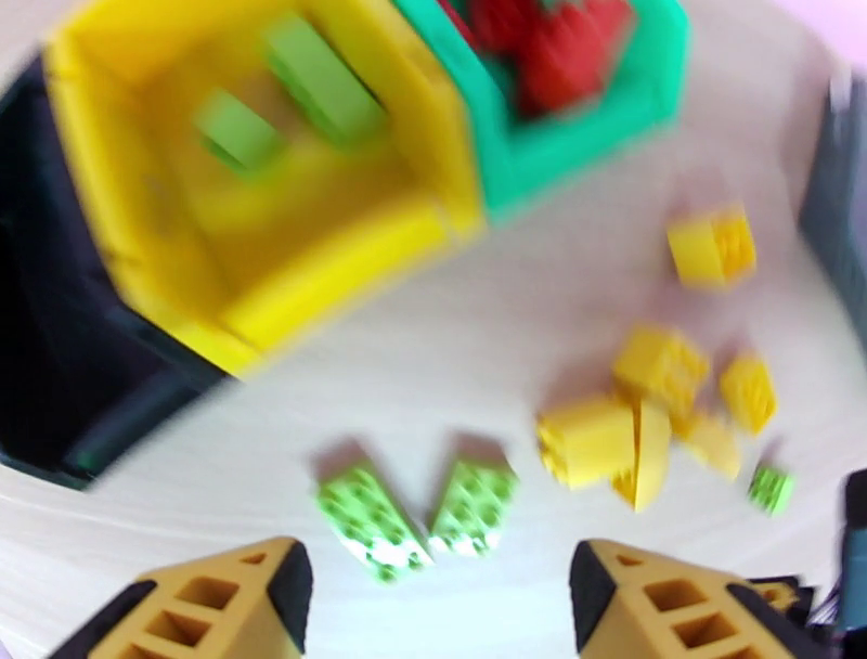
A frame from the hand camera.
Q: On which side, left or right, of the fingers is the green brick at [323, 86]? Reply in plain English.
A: I'm going with left.
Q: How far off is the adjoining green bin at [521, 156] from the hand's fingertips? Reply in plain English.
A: Around 14.1 cm to the adjoining green bin at [521, 156].
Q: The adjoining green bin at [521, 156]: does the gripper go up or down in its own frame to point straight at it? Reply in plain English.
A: In the gripper's frame, the vertical direction toward the adjoining green bin at [521, 156] is up.
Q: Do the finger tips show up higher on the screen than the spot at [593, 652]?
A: Yes.
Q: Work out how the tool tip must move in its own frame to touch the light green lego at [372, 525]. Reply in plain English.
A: The hand-frame displacement from the fingertips to the light green lego at [372, 525] is 3.3 cm left, 8.9 cm down and 8.2 cm forward.
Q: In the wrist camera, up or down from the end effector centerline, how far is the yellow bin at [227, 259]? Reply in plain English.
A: The yellow bin at [227, 259] is 2.8 cm up.
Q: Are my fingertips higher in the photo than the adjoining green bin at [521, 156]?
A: No.
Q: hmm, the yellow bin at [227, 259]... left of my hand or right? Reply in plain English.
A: From what I can see, left.
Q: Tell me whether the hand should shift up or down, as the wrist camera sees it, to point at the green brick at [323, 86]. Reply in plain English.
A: Should be up.
